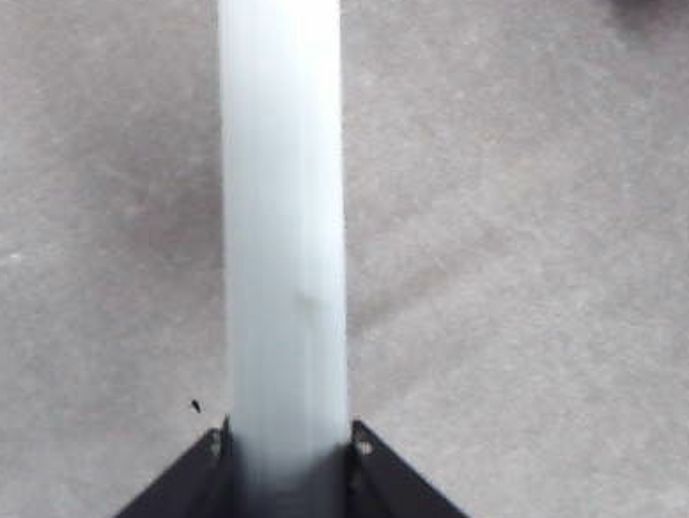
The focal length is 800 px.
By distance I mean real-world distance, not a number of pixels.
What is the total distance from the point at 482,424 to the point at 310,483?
206 mm

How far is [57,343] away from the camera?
1.001 ft

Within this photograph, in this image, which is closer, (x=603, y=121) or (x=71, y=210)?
(x=71, y=210)

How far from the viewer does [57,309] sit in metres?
0.309

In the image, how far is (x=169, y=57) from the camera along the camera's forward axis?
1.134ft

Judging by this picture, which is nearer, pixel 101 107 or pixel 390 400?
pixel 390 400

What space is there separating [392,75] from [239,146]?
247 mm

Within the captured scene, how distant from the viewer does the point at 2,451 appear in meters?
0.291

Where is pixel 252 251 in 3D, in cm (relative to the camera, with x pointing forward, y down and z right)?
(11.4, -0.1, -1.3)

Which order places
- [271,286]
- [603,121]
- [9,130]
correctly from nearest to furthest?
[271,286]
[9,130]
[603,121]

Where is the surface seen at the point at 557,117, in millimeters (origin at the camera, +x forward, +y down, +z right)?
(351, -59, 89)

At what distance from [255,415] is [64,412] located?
0.684 feet

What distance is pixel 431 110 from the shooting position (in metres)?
0.347

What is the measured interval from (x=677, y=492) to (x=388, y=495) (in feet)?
0.803

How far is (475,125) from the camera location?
1.138 feet

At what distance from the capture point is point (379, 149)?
1.116 feet

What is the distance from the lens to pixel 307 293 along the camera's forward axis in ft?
0.373

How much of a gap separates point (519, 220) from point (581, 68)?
77mm

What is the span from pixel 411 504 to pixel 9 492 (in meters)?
0.236

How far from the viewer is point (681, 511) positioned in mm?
306

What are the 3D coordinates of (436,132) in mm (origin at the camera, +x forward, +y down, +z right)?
(345, -53, 39)

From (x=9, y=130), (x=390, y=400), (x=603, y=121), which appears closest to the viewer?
(x=390, y=400)
